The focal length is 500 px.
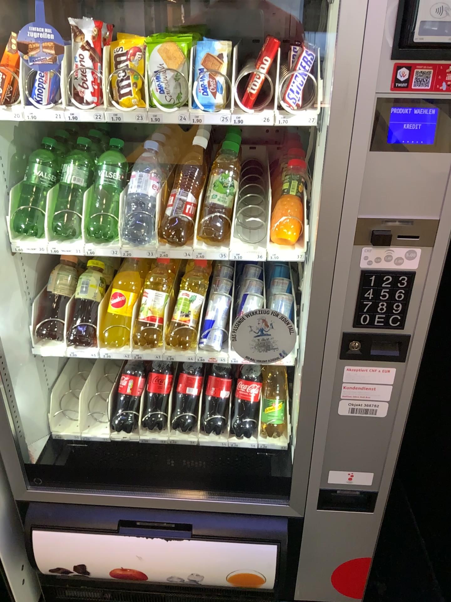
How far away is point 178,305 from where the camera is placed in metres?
1.20

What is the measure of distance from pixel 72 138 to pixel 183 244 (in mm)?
421

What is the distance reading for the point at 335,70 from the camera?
0.72m

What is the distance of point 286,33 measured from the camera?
0.89 metres

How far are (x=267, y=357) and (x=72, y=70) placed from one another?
66 centimetres

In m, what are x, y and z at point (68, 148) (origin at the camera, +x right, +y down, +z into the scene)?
(-0.37, -0.34, 1.18)

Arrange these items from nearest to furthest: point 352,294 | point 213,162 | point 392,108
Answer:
point 392,108, point 352,294, point 213,162

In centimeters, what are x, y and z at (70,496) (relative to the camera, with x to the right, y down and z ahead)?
(-37, 48, 120)

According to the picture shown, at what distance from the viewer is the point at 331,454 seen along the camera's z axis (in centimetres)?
110

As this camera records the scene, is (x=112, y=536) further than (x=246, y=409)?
No

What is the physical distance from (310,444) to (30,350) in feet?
2.27

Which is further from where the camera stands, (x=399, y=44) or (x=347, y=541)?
(x=347, y=541)

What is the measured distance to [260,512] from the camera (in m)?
1.18

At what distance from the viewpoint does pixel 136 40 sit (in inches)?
36.3

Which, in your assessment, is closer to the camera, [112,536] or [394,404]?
[394,404]

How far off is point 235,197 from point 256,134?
47 centimetres

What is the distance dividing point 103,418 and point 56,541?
314 mm

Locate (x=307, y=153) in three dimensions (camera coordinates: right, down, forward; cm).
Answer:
(20, -35, 123)

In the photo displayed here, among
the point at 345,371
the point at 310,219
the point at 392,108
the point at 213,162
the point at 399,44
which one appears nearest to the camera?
the point at 399,44

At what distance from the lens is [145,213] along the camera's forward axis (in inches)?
42.4

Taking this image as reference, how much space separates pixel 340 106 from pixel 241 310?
46 cm

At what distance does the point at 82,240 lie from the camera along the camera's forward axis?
1085mm

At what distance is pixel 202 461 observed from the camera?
1832 millimetres
